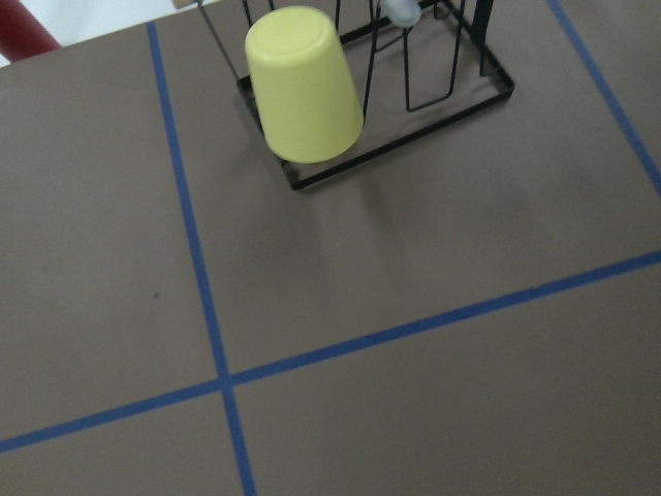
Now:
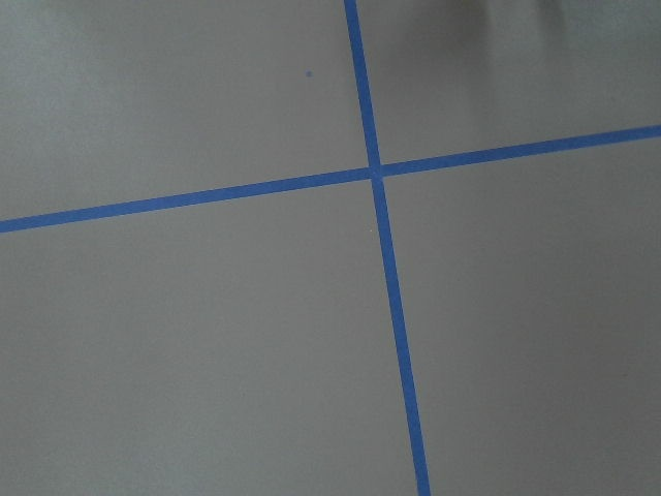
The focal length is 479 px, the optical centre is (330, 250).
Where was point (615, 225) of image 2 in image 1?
[471, 406]
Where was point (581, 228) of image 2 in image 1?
[437, 414]
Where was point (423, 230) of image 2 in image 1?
[277, 438]
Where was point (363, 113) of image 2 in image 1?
[209, 325]
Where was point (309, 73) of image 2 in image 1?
[157, 295]
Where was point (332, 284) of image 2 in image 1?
out of view
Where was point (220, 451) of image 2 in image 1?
out of view
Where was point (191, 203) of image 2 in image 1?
[51, 438]
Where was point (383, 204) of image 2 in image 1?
[235, 414]
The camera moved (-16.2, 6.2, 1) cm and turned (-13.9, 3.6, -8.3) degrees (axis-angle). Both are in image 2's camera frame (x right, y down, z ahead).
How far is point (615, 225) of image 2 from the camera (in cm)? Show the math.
In image 1: (471, 406)
Lens distortion: small
Corrected for the turn = (471, 406) rotated by (13.9, -3.6, 8.3) degrees = (418, 299)
Parallax in x = 418 − 615 = -197 px
Pixels from centre = 418 − 330 = 88 px
Depth = (focal length × move right − pixels from centre × move ahead) ÷ parallax = (479 × (-16.2) − 88 × 1) ÷ (-197) = (-7759.8 − 88) ÷ (-197) = -7847.8 ÷ (-197) = 39.8 cm
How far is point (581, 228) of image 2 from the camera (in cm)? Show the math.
In image 1: (437, 414)
Lens distortion: small
Corrected for the turn = (437, 414) rotated by (13.9, -3.6, 8.3) degrees = (386, 302)
Parallax in x = 386 − 581 = -195 px
Pixels from centre = 386 − 330 = 56 px
Depth = (focal length × move right − pixels from centre × move ahead) ÷ parallax = (479 × (-16.2) − 56 × 1) ÷ (-195) = (-7759.8 − 56) ÷ (-195) = -7815.8 ÷ (-195) = 40.1 cm
